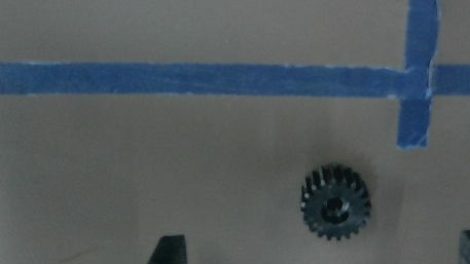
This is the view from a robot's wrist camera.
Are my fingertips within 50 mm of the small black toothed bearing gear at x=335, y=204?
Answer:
Yes
